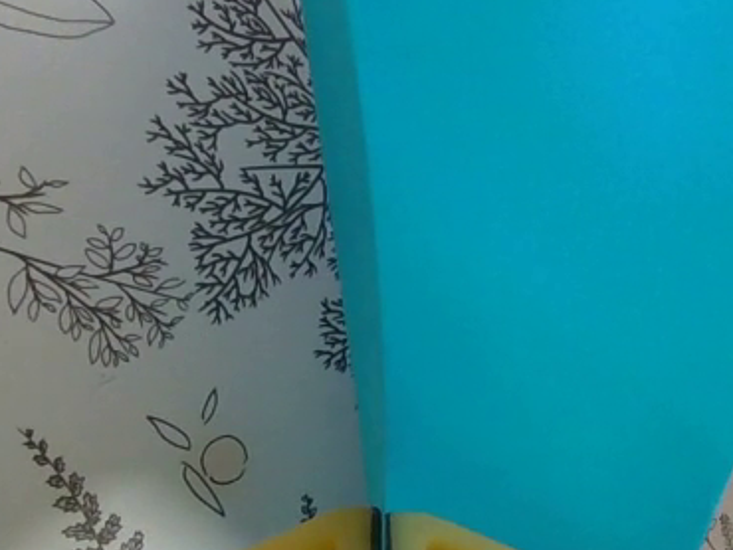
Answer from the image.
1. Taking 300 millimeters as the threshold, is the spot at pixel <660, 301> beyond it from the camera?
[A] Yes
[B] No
[B] No
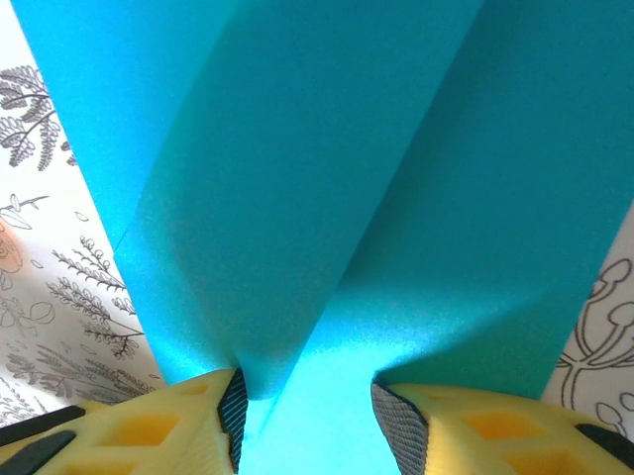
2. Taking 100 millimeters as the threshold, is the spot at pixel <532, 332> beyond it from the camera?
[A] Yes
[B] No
[B] No
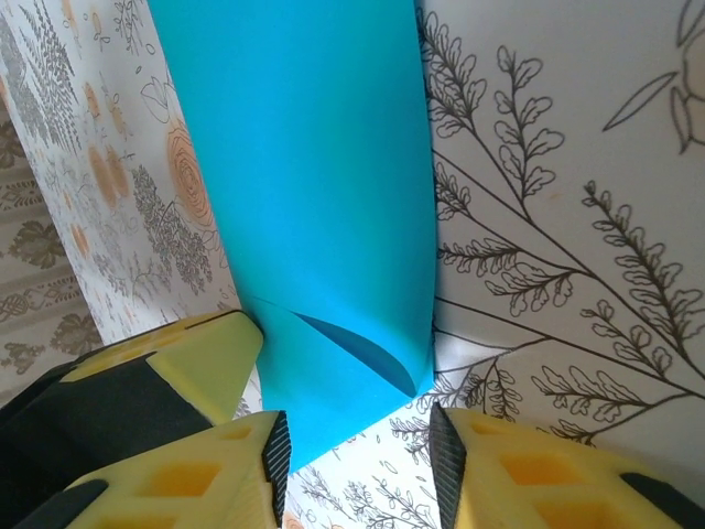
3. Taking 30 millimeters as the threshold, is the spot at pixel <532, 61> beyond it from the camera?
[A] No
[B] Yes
[B] Yes
